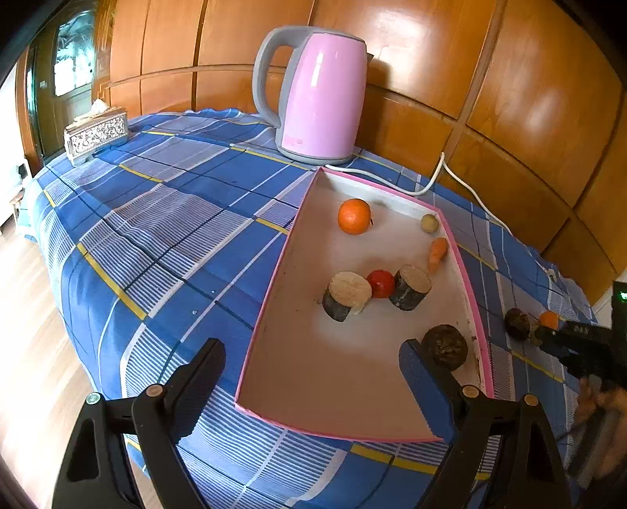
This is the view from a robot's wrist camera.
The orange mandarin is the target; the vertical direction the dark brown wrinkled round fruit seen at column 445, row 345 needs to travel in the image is up.
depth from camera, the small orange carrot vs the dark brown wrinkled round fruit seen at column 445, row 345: farther
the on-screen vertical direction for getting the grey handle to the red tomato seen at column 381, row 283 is down
